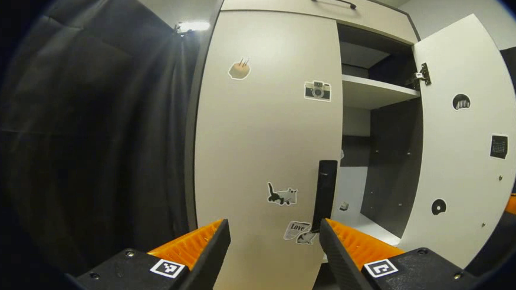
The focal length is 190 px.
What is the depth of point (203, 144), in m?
0.280
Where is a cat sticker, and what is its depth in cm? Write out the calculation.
Pixel: (284, 197)
Opposite edges: (268, 192), (296, 198)
Apparent span = sqrt((296 - 268)**2 + (198 - 192)**2) = 29 px
Real span ~ 4.6 cm
Distance = focal length * real span / apparent span = 190 * 4.6 / 29 = 30.1 cm
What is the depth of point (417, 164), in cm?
35.8
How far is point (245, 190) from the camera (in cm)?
28.5
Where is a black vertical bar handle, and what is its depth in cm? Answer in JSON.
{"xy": [329, 164], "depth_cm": 25.4}
